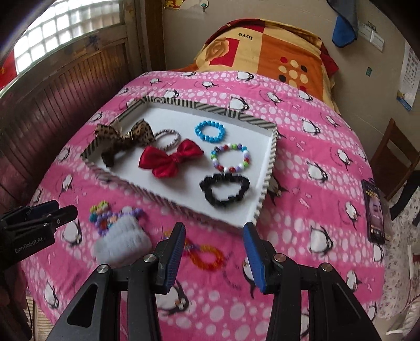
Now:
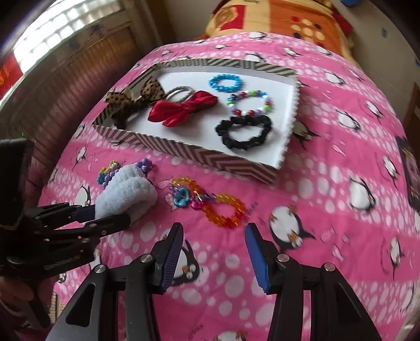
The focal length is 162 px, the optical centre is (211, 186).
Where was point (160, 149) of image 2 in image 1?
[150, 198]
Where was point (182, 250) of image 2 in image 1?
[173, 288]
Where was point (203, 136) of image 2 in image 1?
[189, 190]
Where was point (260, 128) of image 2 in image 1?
[238, 186]
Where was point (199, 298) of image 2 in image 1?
[189, 323]
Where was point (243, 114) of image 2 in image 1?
[224, 171]
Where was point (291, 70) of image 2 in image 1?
[271, 124]
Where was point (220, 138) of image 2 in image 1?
[204, 193]
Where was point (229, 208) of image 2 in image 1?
[211, 255]
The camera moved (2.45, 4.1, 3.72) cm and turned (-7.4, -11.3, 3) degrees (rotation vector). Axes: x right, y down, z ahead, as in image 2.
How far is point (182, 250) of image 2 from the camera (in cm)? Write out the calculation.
Same point in image 1: (173, 288)
Lens distortion: too large to triangulate
Estimated depth ≈ 15.5 cm
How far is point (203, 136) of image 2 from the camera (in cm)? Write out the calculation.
Same point in image 1: (189, 190)
Lens distortion: small
With the camera's turn undone = (189, 190) rotated by (7.4, 11.3, -3) degrees = (221, 169)
Shift in y = 169 − 136 = 33 px
Pixels from centre = 169 − 186 = -17 px
Depth = (focal length × move down − pixels from centre × move ahead) / shift = (162 × 4.1 − (-17) × 3.72) / 33 = (664.2 − (-63.24)) / 33 = 727.44 / 33 = 22.0 cm
